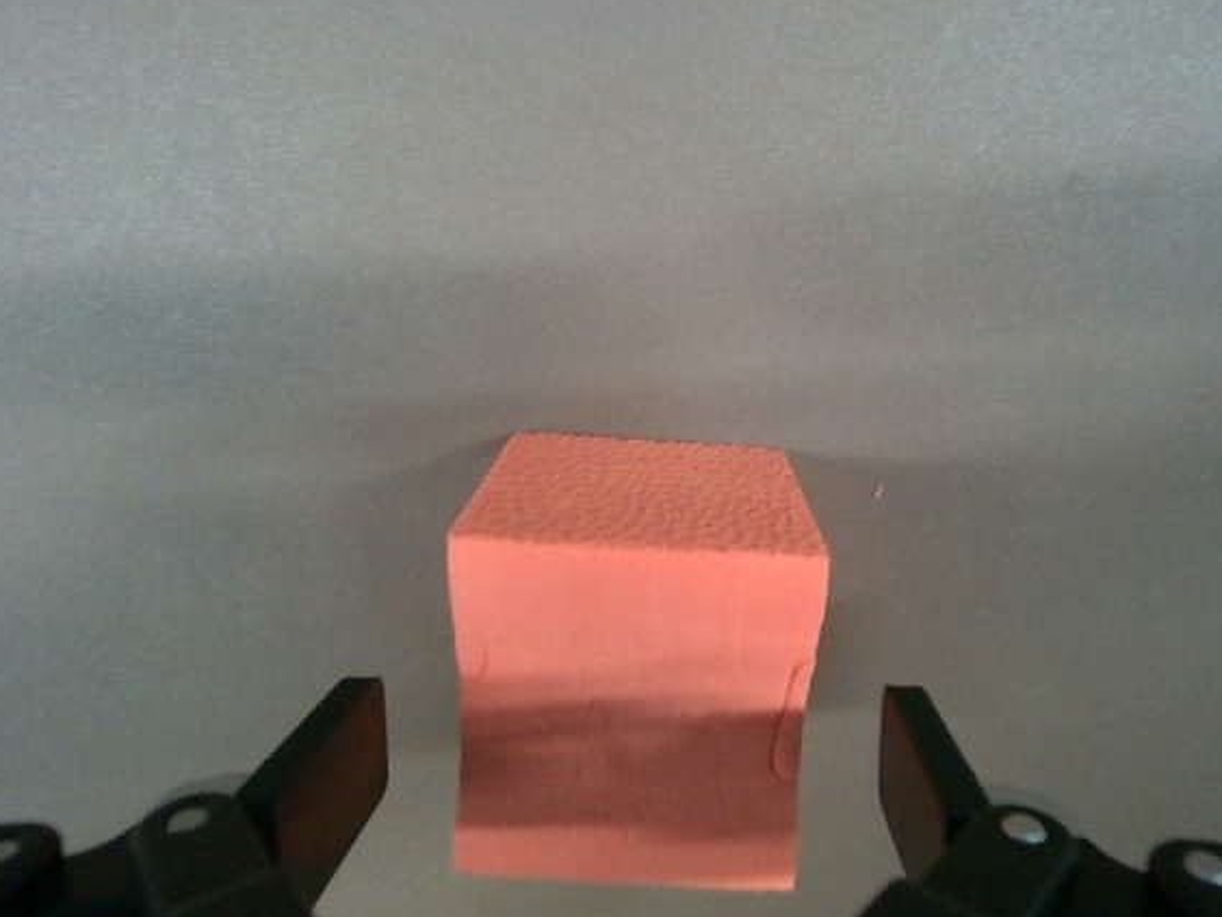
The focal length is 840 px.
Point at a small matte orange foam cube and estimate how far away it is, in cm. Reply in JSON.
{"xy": [631, 644], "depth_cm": 12.8}
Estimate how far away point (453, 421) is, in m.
0.180
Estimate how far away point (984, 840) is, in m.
0.103
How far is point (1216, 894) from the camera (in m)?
0.092
